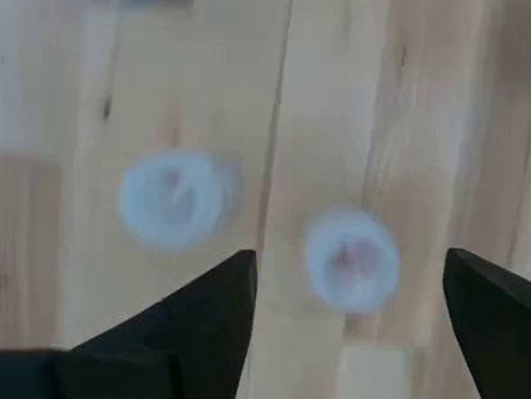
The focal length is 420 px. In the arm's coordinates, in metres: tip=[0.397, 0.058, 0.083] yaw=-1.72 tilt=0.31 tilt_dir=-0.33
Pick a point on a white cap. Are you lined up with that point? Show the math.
White cap: at (352, 258)
Where the gripper would land: (338, 251)
Gap right in the picture ≈ 0.004 m
Gap up in the picture ≈ -0.002 m
Picture right, in the arm's axes = (cos(yaw), sin(yaw)) = (cos(-1.72), sin(-1.72)) = (-0.149, -0.989)
Picture up, in the arm's axes = (-sin(yaw), cos(yaw)) = (0.989, -0.149)
Move = gap right · picture right + gap up · picture up = 0.004 · (-0.149, -0.989) + (-0.002) · (0.989, -0.149) = (-0.003, -0.004) m
Goal = tip + move = (0.397, 0.058) + (-0.003, -0.004) = (0.394, 0.054) m
Length of the move = √((-0.003)² + (-0.004)²) = 0.005 m
Lined up (within 0.02 m)? 0.005 < 0.02, so yes
